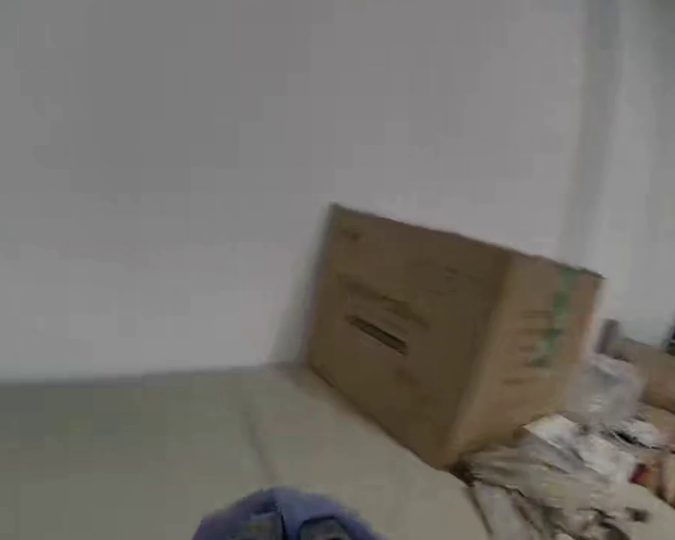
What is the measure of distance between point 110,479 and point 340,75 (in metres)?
1.132

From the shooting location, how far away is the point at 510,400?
0.926m

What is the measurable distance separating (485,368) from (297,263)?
2.010 ft

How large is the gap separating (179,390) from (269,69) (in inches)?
33.25

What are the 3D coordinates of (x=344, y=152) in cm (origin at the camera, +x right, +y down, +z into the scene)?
(2.5, -34.0, 122.1)

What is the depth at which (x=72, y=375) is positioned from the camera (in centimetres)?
88.6

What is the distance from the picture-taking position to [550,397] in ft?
3.513

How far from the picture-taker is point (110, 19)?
30.71 inches

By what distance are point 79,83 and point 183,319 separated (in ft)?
2.075

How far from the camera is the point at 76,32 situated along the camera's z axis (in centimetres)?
74.4

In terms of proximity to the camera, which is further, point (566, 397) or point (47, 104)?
point (566, 397)

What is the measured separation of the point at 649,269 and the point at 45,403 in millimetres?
2967

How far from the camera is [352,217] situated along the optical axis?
1.169 metres

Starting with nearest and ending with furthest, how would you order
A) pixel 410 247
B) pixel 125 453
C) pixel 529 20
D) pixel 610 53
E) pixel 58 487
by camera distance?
1. pixel 58 487
2. pixel 125 453
3. pixel 410 247
4. pixel 529 20
5. pixel 610 53

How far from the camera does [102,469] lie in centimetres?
61.4

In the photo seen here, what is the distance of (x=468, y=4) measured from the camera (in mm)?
1338

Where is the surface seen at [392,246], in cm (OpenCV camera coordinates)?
(13.3, -5.9, 104.0)

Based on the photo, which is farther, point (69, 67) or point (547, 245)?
point (547, 245)

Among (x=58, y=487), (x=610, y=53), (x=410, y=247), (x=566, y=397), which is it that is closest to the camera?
(x=58, y=487)

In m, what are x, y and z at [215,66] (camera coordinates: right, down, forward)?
(-0.278, -0.504, 0.956)

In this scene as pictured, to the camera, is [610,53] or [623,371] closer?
[623,371]

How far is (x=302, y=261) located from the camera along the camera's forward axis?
1231mm

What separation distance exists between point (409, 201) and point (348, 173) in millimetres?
254
